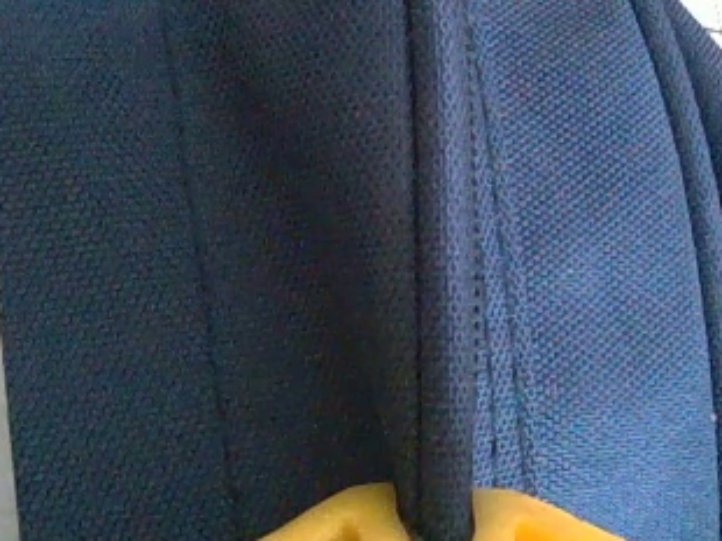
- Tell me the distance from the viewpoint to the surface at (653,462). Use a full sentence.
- Judging by eye, the surface at (653,462) is 115 millimeters from the camera.
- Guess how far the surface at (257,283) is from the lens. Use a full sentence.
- In this image, the depth of the surface at (257,283) is roughly 107 millimeters.
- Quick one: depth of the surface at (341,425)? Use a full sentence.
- The estimated depth of the surface at (341,425) from the camera is 103 millimeters.
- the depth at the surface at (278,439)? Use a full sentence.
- Relative to the camera, the surface at (278,439) sits at a depth of 105 millimeters.
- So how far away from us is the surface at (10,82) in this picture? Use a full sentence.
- In camera coordinates, the surface at (10,82) has a depth of 105 millimeters.
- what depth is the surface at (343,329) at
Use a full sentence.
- Judging by eye, the surface at (343,329) is 101 millimeters from the camera.
